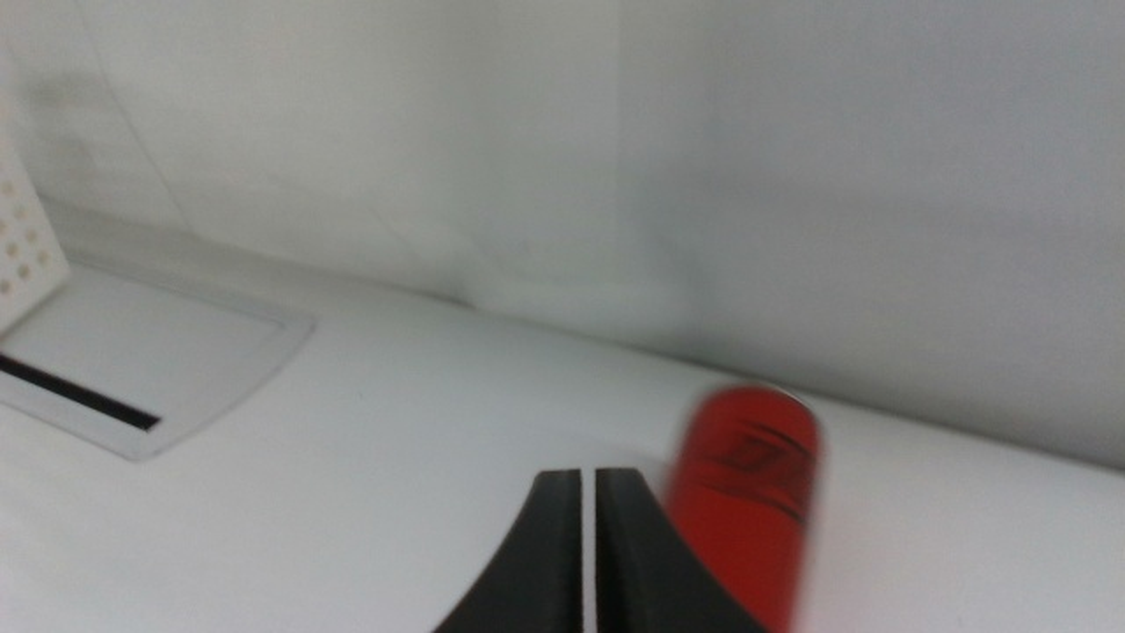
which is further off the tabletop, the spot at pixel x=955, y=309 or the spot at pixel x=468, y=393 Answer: the spot at pixel x=955, y=309
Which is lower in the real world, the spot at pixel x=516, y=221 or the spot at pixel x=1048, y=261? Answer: the spot at pixel x=516, y=221
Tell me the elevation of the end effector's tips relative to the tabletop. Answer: approx. 17.7 centimeters
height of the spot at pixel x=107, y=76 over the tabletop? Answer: approx. 11.6 centimeters
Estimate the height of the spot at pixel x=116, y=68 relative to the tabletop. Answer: approx. 12.3 centimeters
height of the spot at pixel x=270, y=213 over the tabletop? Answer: approx. 3.8 centimeters
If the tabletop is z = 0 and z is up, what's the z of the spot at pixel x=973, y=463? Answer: approx. 0.0 centimeters
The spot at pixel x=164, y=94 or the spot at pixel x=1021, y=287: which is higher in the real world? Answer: the spot at pixel x=164, y=94
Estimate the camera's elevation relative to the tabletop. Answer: approx. 27.2 centimeters
